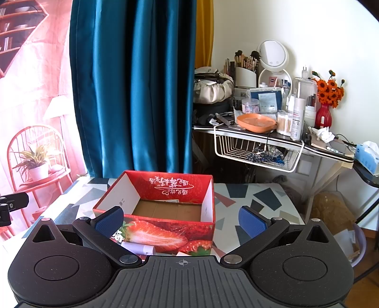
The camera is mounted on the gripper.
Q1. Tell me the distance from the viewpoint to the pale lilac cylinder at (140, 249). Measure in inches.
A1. 15.9in.

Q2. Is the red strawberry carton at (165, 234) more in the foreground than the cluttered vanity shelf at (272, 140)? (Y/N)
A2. Y.

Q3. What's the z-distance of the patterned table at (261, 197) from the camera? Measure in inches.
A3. 26.0in.

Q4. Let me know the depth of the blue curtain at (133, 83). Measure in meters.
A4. 0.575m.

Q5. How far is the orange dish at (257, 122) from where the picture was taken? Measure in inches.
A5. 24.1in.

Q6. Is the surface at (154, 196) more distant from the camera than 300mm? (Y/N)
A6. Y.

